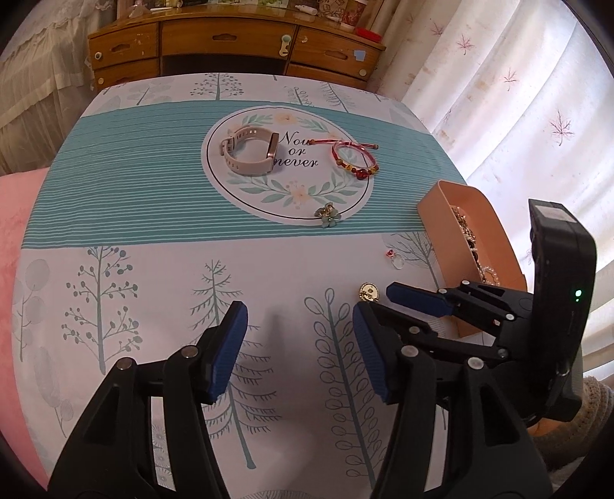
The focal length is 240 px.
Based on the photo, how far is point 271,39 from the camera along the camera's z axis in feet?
1.991

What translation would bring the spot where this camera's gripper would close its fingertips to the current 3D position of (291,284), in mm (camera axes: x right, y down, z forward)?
(-8, 0, 54)

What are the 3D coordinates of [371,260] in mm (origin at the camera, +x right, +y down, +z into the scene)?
(67, 18, 215)

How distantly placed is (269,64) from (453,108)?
2.151 feet

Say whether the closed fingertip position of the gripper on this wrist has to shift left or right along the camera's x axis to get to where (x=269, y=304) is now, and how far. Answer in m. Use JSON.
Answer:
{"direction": "left", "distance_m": 0.023}

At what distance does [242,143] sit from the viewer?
0.248 m

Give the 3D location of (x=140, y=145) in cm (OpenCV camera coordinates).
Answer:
(-18.8, -11.2, 21.3)

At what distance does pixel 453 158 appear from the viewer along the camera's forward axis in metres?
0.529

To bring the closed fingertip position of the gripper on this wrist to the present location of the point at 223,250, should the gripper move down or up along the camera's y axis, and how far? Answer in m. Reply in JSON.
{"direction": "up", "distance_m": 0.027}

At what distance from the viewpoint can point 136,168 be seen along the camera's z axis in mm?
197

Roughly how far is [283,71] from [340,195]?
78.7cm

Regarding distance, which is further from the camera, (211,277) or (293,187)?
(293,187)

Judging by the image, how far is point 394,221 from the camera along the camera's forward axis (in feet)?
0.816

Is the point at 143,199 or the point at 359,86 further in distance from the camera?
the point at 359,86

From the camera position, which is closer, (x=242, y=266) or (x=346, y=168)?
(x=242, y=266)

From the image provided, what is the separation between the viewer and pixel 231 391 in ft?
0.440

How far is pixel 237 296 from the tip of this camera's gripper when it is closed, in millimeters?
61

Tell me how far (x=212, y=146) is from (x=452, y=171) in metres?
0.406

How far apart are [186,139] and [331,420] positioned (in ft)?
1.018

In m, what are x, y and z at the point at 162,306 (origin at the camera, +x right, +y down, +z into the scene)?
(-0.103, 0.049, 0.149)

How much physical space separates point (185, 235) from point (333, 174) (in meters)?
0.170

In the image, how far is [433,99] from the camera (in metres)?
0.543

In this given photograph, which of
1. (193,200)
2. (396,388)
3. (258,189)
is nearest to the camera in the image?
(396,388)

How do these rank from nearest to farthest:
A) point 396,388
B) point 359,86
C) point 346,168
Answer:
point 396,388 → point 346,168 → point 359,86

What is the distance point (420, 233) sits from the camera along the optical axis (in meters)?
0.251

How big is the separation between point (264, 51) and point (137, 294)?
2.911ft

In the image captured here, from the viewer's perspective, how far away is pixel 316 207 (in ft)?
0.752
